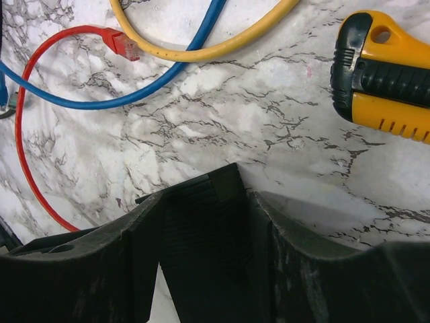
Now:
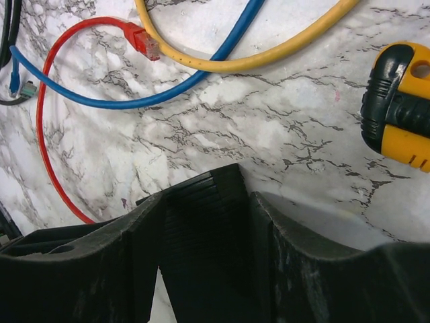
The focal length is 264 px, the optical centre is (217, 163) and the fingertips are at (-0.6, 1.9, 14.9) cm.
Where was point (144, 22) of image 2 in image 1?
[120, 21]
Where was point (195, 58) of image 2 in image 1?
[172, 50]
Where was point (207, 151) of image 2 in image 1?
[193, 141]
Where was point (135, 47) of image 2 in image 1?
[114, 50]
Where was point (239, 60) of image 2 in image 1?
[213, 47]
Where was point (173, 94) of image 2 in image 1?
[155, 88]
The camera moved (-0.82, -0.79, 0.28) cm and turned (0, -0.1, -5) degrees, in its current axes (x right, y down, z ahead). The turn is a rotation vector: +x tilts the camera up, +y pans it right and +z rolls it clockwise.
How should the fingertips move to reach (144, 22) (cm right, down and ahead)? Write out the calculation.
In image 1: (120, 21)
Lens distortion: small
Corrected for the turn = (120, 21) rotated by (0, 0.1, 5) degrees = (133, 13)
Parallax in x = 133 - 144 = -11 px
Pixels from centre = 133 - 217 = -84 px
Depth = (focal length · move right - pixels from centre · move ahead) / parallax = (264 · (-0.82) - (-84) · 0.28) / (-11) = (-216.48 - (-23.52)) / (-11) = -192.96 / (-11) = 17.5 cm
Right of the camera = (x - centre x) · depth / focal length = (144 - 217) · 17.5 / 264 = -4.8 cm
Down from the camera = (y - centre y) · depth / focal length = (22 - 163) · 17.5 / 264 = -9.3 cm
Offset = (right, down, depth) - fingertips = (-4.8, -9.3, 17.5) - (-0.6, 1.9, 14.9) = (-4.2, -11.2, 2.6) cm
Would the fingertips close on that exact spot? no
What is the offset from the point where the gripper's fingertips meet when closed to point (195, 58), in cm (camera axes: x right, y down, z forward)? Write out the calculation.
In image 1: (172, 50)
Lens distortion: small
Corrected for the turn = (172, 50) rotated by (0, 0.1, 5) degrees = (182, 47)
Parallax in x = 182 - 195 = -13 px
Pixels from centre = 182 - 217 = -35 px
Depth = (focal length · move right - pixels from centre · move ahead) / parallax = (264 · (-0.82) - (-35) · 0.28) / (-13) = (-216.48 - (-9.8)) / (-13) = -206.68 / (-13) = 15.9 cm
Right of the camera = (x - centre x) · depth / focal length = (195 - 217) · 15.9 / 264 = -1.3 cm
Down from the camera = (y - centre y) · depth / focal length = (58 - 163) · 15.9 / 264 = -6.3 cm
Offset = (right, down, depth) - fingertips = (-1.3, -6.3, 15.9) - (-0.6, 1.9, 14.9) = (-0.7, -8.2, 1.0) cm
Would the fingertips close on that exact spot? no
